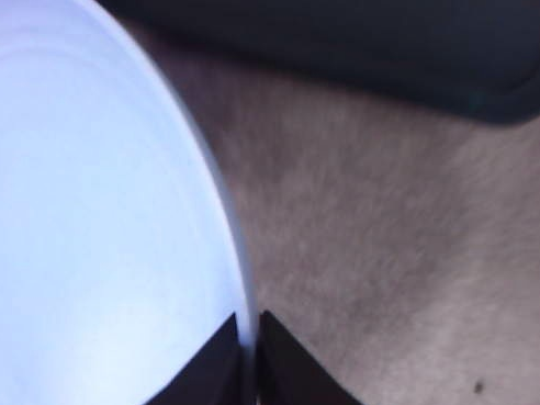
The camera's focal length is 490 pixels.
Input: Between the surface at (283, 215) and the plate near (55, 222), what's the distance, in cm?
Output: 10.3 cm.
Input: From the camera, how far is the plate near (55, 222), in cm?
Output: 17.1 cm.
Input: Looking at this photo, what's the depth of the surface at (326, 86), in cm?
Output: 23.2 cm.
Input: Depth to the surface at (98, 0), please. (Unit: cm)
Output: 26.3 cm.
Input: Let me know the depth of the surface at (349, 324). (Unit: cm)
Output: 22.3 cm.
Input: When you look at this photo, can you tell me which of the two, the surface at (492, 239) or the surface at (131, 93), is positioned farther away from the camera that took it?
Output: The surface at (492, 239).
